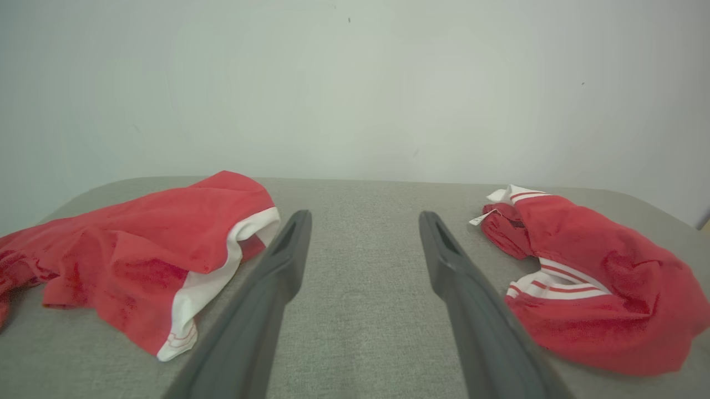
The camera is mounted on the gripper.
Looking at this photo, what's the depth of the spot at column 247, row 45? About 19 in.
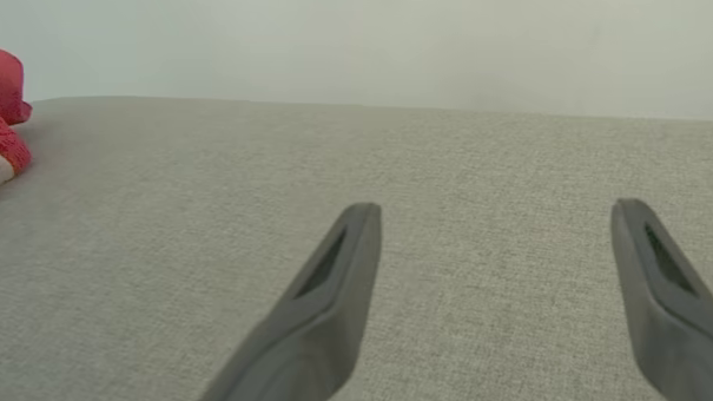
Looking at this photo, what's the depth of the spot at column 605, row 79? About 19 in.
